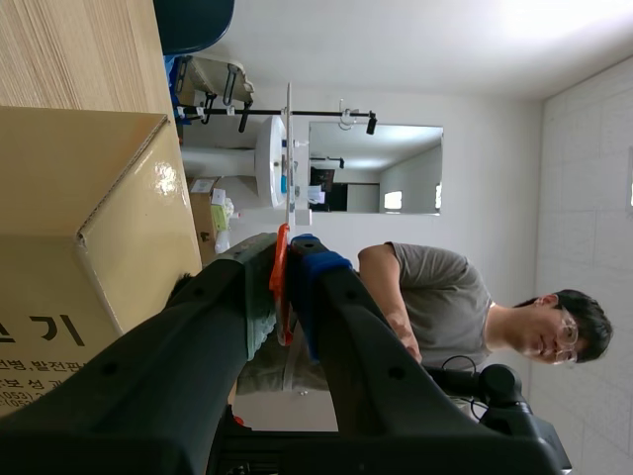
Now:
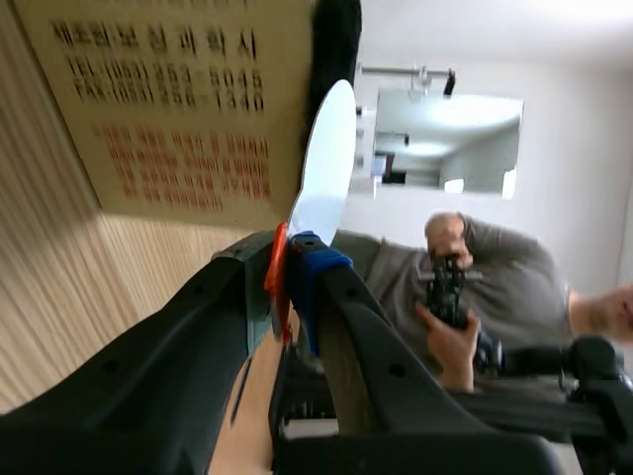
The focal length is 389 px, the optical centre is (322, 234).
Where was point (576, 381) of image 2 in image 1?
[482, 407]
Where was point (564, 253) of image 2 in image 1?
[489, 265]
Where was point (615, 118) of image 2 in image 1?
[522, 141]
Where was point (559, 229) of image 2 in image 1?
[483, 243]
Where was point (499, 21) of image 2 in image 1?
[413, 60]
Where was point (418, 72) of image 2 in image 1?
[342, 114]
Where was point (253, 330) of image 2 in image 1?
on the gripper
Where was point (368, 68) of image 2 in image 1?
[297, 111]
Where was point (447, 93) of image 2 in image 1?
[369, 132]
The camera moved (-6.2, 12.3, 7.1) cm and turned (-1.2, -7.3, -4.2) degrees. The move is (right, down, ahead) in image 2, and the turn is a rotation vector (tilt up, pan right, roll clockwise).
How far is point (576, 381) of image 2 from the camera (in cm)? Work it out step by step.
In image 1: (482, 407)
Lens distortion: small
Corrected for the turn = (482, 407) rotated by (1.2, 7.3, 4.2) degrees = (528, 421)
Shift in x = 528 − 576 = -48 px
Pixels from centre = 528 − 322 = 206 px
Depth = (focal length × move right − pixels from centre × move ahead) / shift = (389 × (-6.2) − 206 × 7.1) / (-48) = (-2411.8 − 1462.6) / (-48) = -3874.4 / (-48) = 80.7 cm
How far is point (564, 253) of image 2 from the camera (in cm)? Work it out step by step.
In image 1: (489, 265)
Lens distortion: small
Corrected for the turn = (489, 265) rotated by (1.2, 7.3, 4.2) degrees = (548, 273)
Shift in y = 273 − 253 = 20 px
Pixels from centre = 273 − 234 = 39 px
Depth = (focal length × move down − pixels from centre × move ahead) / shift = (389 × 12.3 − 39 × 7.1) / 20 = (4784.7 − 276.9) / 20 = 4507.8 / 20 = 225.4 cm
